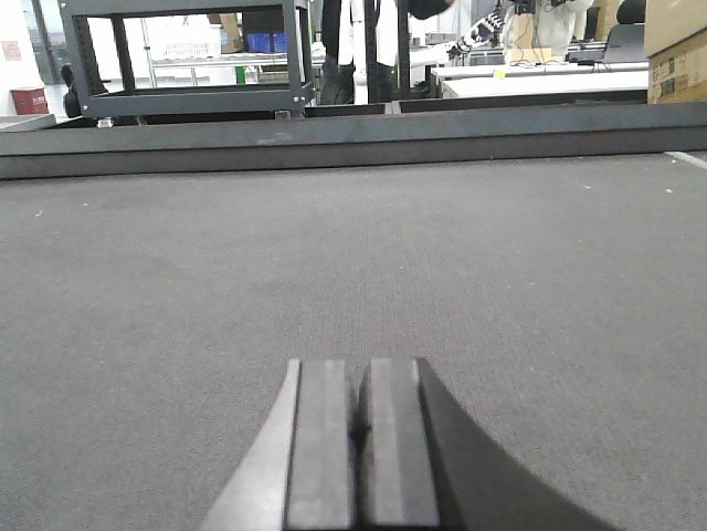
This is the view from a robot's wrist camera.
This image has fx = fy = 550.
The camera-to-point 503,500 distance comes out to 71 millimeters.
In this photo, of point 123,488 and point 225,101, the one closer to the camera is point 123,488.
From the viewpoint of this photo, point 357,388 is 416 millimeters away.
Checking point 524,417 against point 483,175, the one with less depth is point 524,417.
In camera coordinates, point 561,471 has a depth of 285 millimeters.
